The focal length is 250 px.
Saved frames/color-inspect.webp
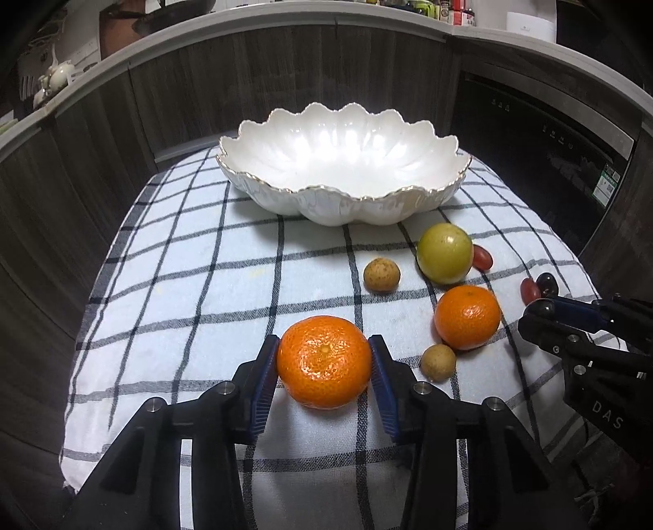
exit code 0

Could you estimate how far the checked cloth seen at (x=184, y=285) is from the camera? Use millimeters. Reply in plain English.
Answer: The checked cloth seen at (x=184, y=285) sits about 193 millimetres away.
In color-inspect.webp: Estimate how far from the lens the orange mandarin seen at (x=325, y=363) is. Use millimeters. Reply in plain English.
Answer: The depth is 96 millimetres.
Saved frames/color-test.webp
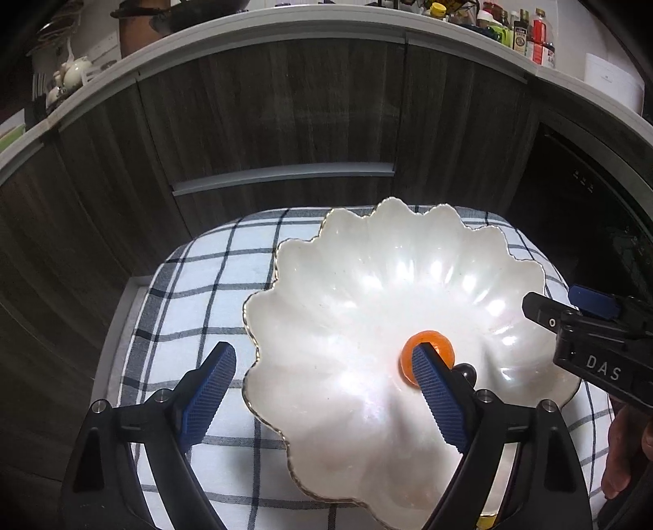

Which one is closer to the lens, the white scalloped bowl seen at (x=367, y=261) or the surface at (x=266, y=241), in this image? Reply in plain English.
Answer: That's the white scalloped bowl seen at (x=367, y=261).
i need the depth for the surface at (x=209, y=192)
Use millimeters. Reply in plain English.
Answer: Depth: 582 millimetres.
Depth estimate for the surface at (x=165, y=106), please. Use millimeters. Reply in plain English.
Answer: Approximately 381 millimetres.
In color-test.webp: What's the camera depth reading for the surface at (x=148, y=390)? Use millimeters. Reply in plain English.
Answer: Around 182 millimetres.
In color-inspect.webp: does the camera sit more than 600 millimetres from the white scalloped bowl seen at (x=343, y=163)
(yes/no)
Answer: no
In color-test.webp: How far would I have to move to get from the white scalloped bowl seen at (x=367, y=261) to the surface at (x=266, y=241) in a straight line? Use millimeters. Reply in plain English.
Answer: Approximately 134 millimetres.
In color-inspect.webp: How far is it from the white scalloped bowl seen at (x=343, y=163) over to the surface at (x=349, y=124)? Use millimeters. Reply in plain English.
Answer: 83 millimetres or so.
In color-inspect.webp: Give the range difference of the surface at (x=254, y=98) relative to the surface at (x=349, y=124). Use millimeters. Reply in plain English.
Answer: It's 214 millimetres farther away.
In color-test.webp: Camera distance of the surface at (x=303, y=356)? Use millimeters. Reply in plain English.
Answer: 195 millimetres.
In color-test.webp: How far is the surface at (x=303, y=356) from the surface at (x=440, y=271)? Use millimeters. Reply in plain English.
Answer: Roughly 169 millimetres.
